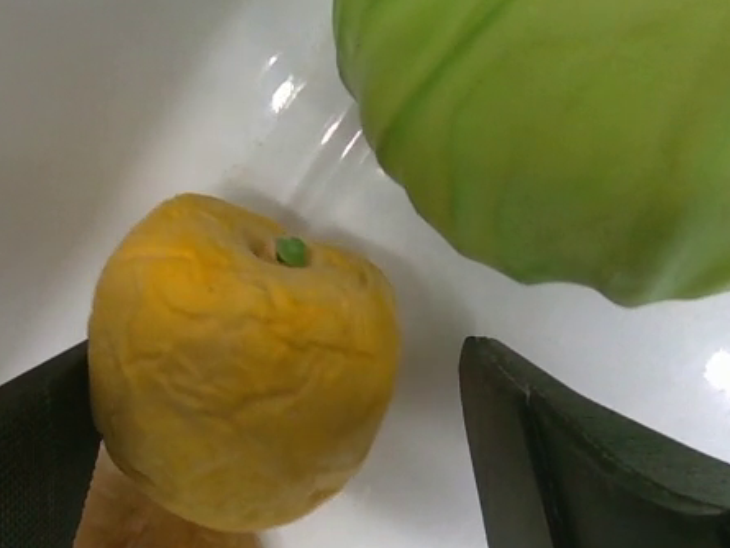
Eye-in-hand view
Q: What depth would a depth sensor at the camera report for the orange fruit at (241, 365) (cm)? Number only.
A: 11.1
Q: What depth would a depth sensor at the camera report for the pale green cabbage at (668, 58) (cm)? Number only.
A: 7.0
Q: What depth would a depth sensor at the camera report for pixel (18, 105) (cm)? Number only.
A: 16.3
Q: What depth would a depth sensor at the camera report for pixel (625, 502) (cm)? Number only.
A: 7.4
